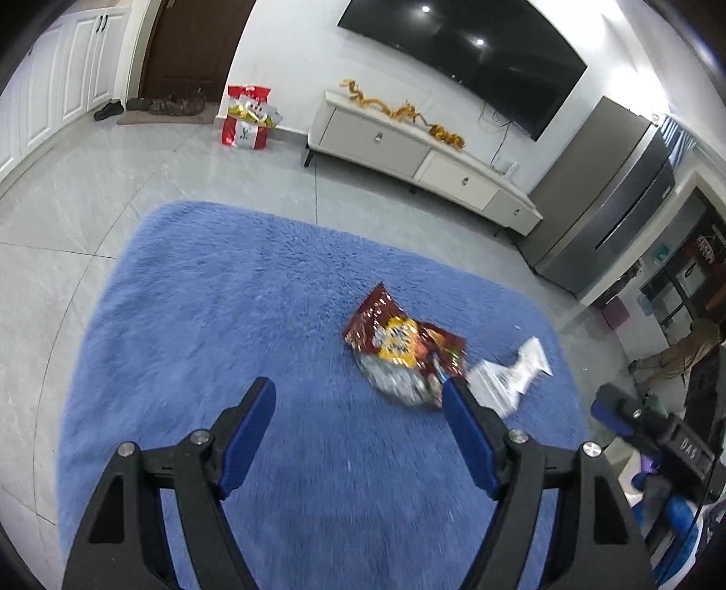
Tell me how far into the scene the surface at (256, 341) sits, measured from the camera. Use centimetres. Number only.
19.2

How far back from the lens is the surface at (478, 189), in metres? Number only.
1.609

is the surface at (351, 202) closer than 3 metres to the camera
yes

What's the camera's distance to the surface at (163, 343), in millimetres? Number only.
157

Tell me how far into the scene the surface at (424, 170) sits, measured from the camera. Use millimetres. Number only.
1475

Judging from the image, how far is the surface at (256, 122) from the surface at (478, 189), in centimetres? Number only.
141.8

